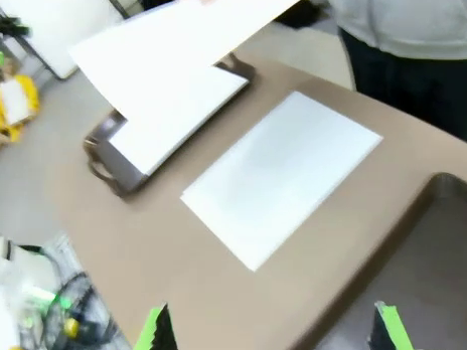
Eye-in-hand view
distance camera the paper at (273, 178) Approx. 0.604 metres
